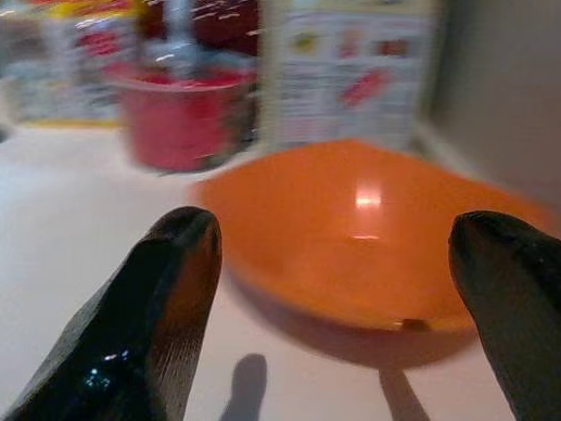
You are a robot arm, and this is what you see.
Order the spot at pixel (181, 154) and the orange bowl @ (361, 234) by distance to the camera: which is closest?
orange bowl @ (361, 234)
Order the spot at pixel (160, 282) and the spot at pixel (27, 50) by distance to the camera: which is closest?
spot at pixel (160, 282)
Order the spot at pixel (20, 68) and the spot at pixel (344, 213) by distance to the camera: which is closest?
spot at pixel (344, 213)
